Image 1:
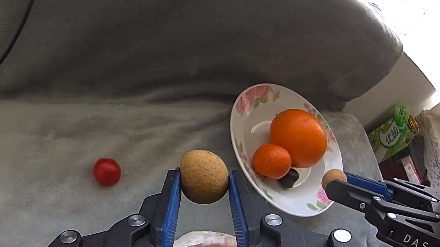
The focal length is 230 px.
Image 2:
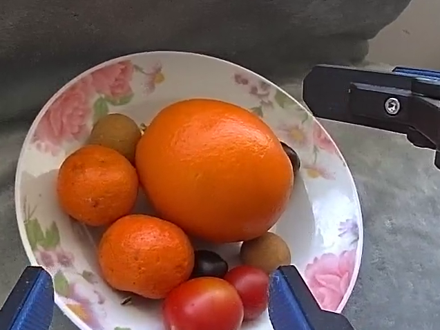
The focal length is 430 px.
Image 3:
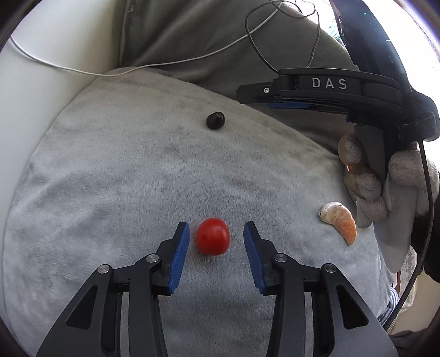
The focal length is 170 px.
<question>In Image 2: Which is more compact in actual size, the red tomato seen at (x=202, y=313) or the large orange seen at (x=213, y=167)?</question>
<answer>The red tomato.</answer>
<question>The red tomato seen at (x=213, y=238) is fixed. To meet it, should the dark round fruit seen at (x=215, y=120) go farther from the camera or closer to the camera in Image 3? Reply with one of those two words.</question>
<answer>Closer.</answer>
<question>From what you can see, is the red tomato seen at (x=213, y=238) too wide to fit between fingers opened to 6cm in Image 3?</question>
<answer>No.</answer>
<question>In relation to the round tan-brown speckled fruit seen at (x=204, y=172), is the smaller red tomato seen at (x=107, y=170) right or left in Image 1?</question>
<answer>Left.</answer>
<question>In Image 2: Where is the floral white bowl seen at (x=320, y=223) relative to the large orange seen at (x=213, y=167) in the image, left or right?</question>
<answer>Right.</answer>
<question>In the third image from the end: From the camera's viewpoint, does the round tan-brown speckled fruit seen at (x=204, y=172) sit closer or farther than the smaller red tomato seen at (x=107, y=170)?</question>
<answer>Closer.</answer>
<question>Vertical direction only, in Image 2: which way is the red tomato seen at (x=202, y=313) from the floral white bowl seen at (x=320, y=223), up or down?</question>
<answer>Down.</answer>
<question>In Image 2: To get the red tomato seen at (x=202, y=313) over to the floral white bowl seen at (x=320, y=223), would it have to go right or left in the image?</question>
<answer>Right.</answer>
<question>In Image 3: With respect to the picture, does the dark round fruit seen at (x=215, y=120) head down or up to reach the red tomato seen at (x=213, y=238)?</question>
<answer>Down.</answer>
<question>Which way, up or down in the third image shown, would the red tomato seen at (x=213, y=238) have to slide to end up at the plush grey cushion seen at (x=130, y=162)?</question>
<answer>Up.</answer>
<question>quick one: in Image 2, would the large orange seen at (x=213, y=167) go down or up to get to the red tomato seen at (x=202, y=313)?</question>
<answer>Down.</answer>
